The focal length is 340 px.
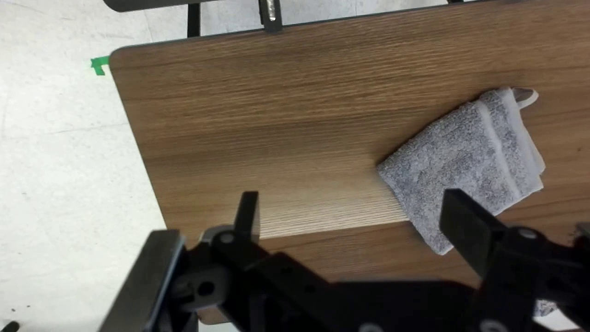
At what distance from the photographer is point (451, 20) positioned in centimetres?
36.9

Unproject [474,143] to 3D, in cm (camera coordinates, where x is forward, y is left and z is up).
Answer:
(42.9, -22.6, 3.0)

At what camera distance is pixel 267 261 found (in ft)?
0.31

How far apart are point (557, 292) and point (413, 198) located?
353 millimetres

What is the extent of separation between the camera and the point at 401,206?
483mm

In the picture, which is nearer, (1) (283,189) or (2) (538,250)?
(2) (538,250)

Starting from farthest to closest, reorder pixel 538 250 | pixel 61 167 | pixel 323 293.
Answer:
pixel 61 167 → pixel 538 250 → pixel 323 293

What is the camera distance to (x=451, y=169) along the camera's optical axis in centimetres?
44.6

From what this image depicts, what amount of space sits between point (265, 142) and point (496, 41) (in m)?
0.29

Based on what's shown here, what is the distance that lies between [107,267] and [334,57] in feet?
4.80

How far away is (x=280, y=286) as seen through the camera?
3.30 inches

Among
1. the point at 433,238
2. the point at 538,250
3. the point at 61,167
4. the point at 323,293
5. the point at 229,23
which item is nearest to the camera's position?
the point at 323,293

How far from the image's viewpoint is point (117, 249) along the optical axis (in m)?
1.39

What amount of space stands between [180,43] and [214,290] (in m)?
0.32

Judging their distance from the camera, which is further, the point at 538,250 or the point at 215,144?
the point at 215,144

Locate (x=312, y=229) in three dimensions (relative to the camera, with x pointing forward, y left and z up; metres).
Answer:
(0.493, -0.022, -0.090)

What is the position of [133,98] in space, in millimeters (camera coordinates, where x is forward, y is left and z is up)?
(382, 184, 78)

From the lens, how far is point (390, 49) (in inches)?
14.86

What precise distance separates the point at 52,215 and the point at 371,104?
137.9 centimetres

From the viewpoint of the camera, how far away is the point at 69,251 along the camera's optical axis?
4.533ft

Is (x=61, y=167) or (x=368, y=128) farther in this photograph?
(x=61, y=167)

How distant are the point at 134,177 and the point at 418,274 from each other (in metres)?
1.06

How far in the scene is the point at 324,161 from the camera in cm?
43.8
